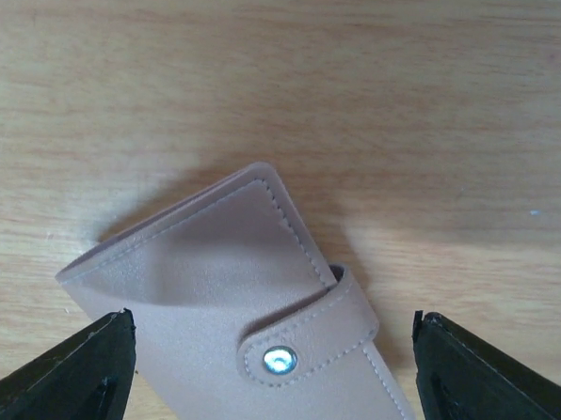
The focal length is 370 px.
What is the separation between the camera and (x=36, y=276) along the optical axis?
132 millimetres

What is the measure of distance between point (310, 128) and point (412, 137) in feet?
0.100

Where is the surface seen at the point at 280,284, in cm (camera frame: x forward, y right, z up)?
(10.5, 0.0, -2.1)

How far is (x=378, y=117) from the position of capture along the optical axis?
0.108 m

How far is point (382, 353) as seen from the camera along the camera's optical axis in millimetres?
139

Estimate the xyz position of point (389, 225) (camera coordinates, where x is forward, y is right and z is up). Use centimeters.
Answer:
(12.0, 3.5, -0.5)

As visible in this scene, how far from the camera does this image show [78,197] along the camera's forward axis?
4.72 inches

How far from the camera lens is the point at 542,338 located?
0.135 meters

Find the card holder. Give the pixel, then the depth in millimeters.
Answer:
(226, 289), 106 millimeters

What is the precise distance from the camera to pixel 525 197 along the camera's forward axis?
11.6cm

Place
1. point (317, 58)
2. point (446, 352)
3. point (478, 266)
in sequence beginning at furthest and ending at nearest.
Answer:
point (478, 266) → point (317, 58) → point (446, 352)

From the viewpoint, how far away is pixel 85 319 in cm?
13.8

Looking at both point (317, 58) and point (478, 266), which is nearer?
point (317, 58)

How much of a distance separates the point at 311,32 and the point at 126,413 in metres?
0.163

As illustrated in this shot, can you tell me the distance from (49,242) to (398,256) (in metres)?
0.120

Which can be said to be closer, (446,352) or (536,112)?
(446,352)

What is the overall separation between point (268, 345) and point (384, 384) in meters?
0.041

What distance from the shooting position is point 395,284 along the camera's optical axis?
12.8 cm
